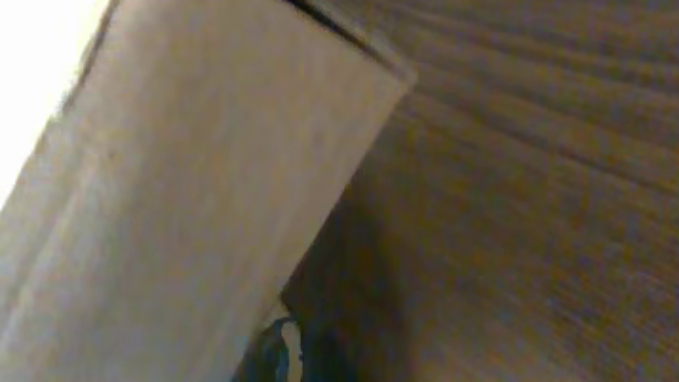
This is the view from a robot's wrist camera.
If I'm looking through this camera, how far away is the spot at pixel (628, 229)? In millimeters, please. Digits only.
95
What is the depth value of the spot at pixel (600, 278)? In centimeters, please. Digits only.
10.1
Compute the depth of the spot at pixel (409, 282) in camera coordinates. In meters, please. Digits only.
0.152
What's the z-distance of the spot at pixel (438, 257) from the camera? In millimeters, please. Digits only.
139
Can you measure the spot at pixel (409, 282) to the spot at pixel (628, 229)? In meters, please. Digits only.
0.065
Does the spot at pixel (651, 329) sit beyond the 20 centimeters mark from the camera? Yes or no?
no
